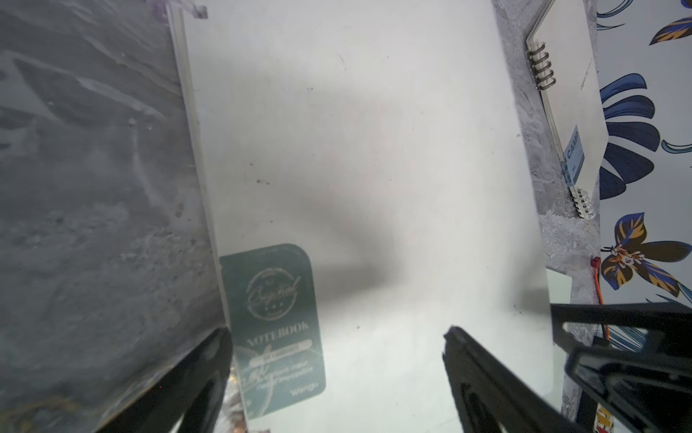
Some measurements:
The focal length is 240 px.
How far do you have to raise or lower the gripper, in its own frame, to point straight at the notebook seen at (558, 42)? Target offset 0.12 m up.
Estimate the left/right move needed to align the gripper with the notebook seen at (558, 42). 0.26 m right, approximately.
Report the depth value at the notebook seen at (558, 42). I'd say 0.29 m.
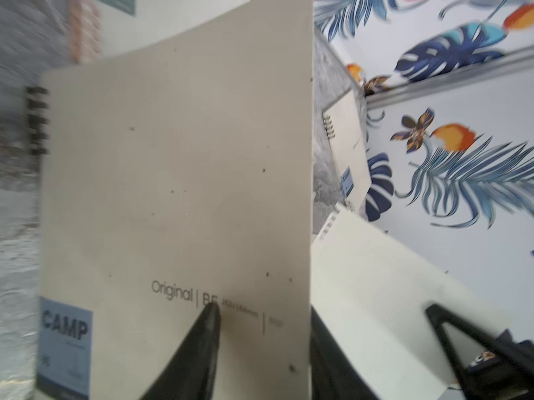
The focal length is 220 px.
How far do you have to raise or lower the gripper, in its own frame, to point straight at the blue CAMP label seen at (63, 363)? Target offset 0.07 m down.
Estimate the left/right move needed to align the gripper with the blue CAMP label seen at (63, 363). 0.13 m left, approximately.
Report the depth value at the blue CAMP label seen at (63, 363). I'd say 0.14 m.
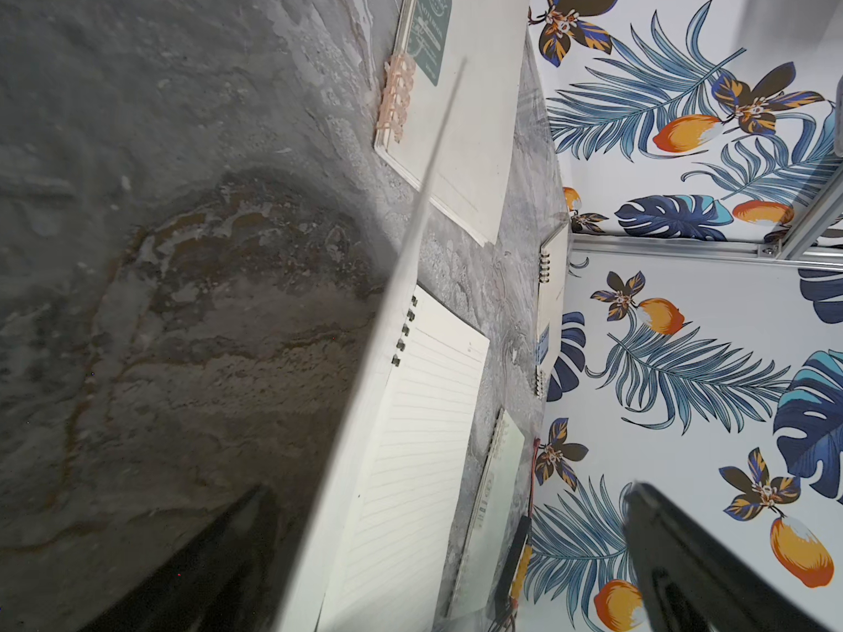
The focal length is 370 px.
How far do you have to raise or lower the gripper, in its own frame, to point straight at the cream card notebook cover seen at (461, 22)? Target offset 0.13 m up.
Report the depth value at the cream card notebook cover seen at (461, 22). I'd say 0.28 m.
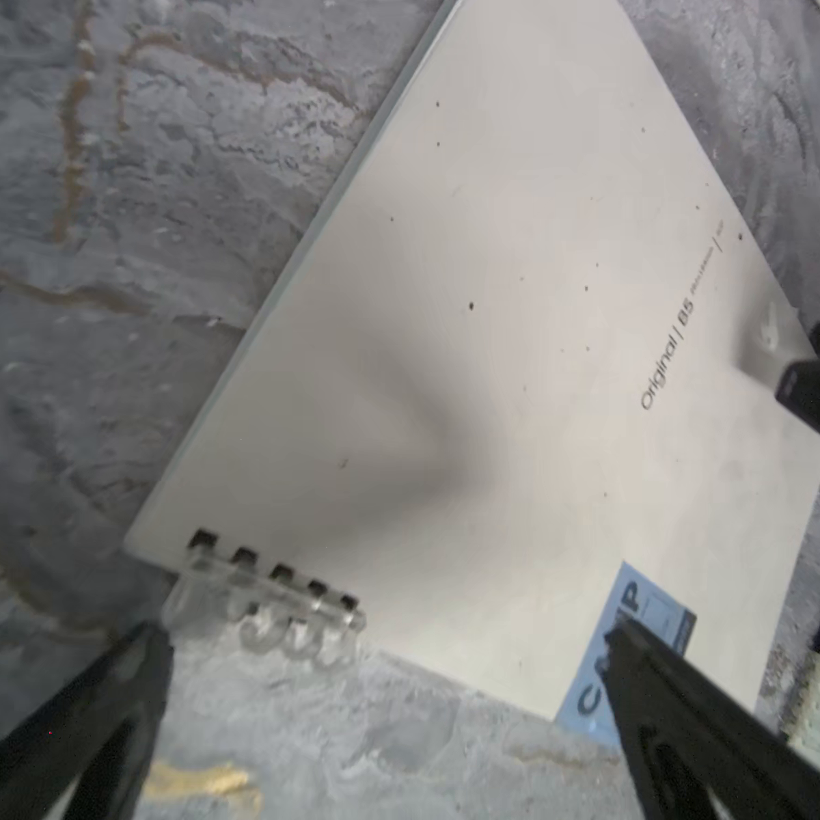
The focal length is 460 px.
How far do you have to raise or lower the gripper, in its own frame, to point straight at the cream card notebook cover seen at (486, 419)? Target offset 0.02 m up.
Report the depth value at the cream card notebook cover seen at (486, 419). I'd say 0.14 m.
